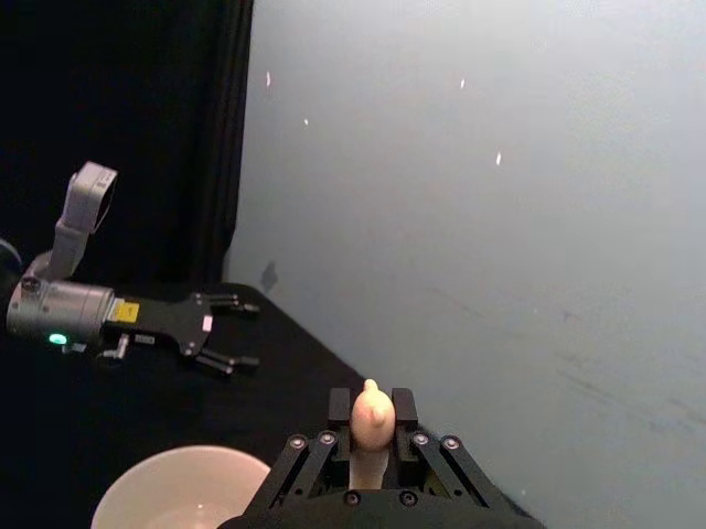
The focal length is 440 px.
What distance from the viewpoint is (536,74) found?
46.0cm

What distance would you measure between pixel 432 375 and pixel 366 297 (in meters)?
0.17

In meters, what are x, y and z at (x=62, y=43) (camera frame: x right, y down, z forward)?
(-0.538, -0.414, 0.804)

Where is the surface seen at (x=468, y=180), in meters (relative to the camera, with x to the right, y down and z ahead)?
(0.144, -0.104, 0.532)

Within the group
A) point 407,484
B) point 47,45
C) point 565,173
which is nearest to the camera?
point 407,484

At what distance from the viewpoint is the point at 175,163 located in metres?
0.99

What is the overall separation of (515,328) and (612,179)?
18.3cm

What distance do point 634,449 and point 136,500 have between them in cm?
42.4

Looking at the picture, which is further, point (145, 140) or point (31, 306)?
point (145, 140)

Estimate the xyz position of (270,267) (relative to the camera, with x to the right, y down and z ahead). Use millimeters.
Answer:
(-169, 5, 923)

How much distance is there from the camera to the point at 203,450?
36.0cm

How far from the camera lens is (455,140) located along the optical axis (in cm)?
54.7

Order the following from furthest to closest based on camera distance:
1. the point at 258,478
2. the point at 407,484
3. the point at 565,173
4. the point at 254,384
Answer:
the point at 254,384 > the point at 565,173 > the point at 258,478 > the point at 407,484

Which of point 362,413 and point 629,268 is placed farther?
point 629,268

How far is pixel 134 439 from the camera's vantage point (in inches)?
17.87

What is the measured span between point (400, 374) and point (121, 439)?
1.175ft

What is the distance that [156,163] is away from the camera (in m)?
0.96

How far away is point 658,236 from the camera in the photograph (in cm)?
37.6

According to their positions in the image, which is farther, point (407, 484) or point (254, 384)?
point (254, 384)

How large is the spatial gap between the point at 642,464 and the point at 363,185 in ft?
1.61

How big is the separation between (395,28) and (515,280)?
40.5cm

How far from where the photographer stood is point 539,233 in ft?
1.51

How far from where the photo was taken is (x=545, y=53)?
0.45 metres
